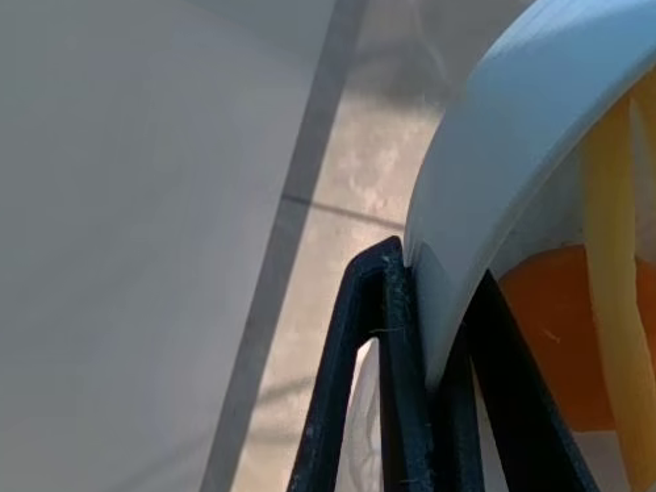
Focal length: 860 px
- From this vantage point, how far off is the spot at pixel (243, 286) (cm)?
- 48.4 centimeters.
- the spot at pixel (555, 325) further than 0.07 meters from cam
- Yes.
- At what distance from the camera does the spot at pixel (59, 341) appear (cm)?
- 32.6 centimeters.
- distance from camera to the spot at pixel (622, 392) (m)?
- 0.141 meters.
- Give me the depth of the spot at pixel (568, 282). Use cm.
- 15.2 centimeters.
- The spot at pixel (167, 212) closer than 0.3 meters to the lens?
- No.
